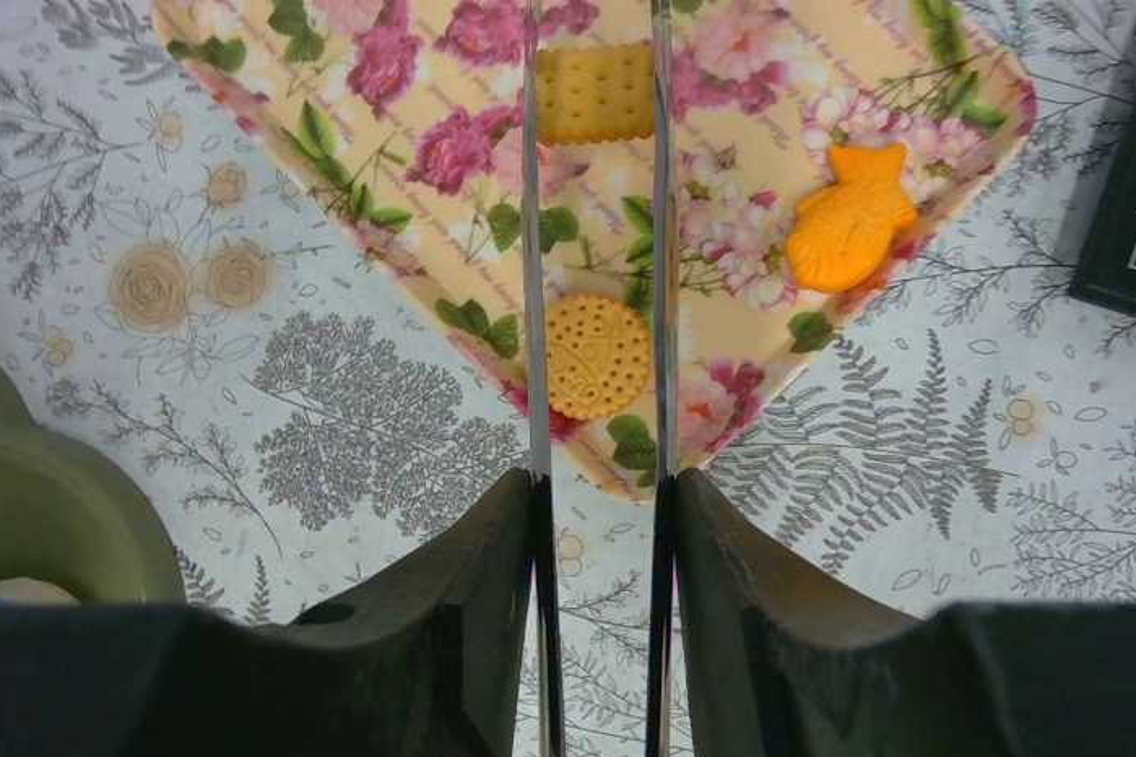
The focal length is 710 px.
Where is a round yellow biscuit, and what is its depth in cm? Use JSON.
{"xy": [594, 325], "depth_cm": 26.4}
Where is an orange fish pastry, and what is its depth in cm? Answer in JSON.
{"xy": [852, 215], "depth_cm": 24.7}
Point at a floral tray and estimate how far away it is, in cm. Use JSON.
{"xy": [369, 85], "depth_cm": 28.6}
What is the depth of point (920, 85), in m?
0.260
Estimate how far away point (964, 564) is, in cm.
26.1
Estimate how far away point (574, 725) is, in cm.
27.8
